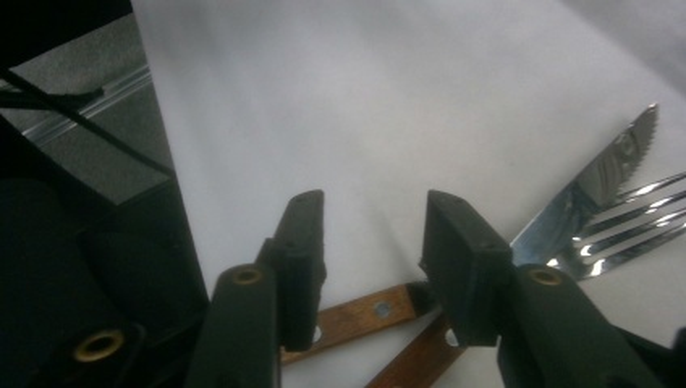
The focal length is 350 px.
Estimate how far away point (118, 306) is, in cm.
18.3
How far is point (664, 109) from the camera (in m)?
0.142
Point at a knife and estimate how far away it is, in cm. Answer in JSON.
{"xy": [586, 194], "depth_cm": 12.7}
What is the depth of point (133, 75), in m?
1.143
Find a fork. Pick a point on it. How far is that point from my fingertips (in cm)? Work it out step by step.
Where the fingertips would meet: at (370, 214), depth: about 11.2 cm
Fork: at (614, 240), depth: about 12.7 cm
Ahead = object depth - fingertip depth = 12.7 - 11.2 = 1.5 cm
Right of the fingertips: about 9.0 cm
Down from the fingertips: about 1.0 cm
Straight-line distance = sqrt(ahead^2 + right^2 + down^2) = sqrt(1.5^2 + 9.0^2 + 1.0^2) = 9.2 cm
